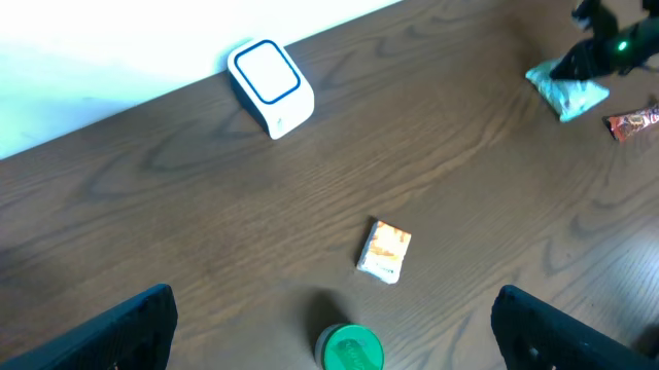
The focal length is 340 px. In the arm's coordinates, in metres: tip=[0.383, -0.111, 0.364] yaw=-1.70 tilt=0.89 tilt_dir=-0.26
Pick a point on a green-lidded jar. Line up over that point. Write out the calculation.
Green-lidded jar: pixel (348, 345)
Where the gripper would land: (283, 326)
Error right in the image: about 0.068 m
Error up in the image: about -0.019 m
Image right, in the arm's axes = (cos(yaw), sin(yaw)) = (cos(-1.70), sin(-1.70)) = (-0.129, -0.992)
Image up, in the arm's axes = (-sin(yaw), cos(yaw)) = (0.992, -0.129)
Move = error right * image right + error up * image up = 0.068 * (-0.129, -0.992) + (-0.019) * (0.992, -0.129) = (-0.028, -0.065) m
New position = tip + move = (0.383, -0.111) + (-0.028, -0.065) = (0.355, -0.176) m
Length of the move = sqrt((-0.028)^2 + (-0.065)^2) = 0.071 m
Lined up before the move (within 0.02 m)? 0.071 >= 0.02, so no
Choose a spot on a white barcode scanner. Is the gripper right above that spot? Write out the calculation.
White barcode scanner: pixel (271, 86)
Where the gripper would land: (283, 326)
Error right in the image: about -0.042 m
Error up in the image: about 0.315 m
Image right, in the arm's axes = (cos(yaw), sin(yaw)) = (cos(-1.70), sin(-1.70)) = (-0.129, -0.992)
Image up, in the arm's axes = (-sin(yaw), cos(yaw)) = (0.992, -0.129)
Move = error right * image right + error up * image up = -0.042 * (-0.129, -0.992) + 0.315 * (0.992, -0.129) = (0.318, 0.001) m
New position = tip + move = (0.383, -0.111) + (0.318, 0.001) = (0.701, -0.110) m
Length of the move = sqrt(0.318^2 + 0.001^2) = 0.318 m
Lined up (within 0.02 m)? 0.318 >= 0.02, so no
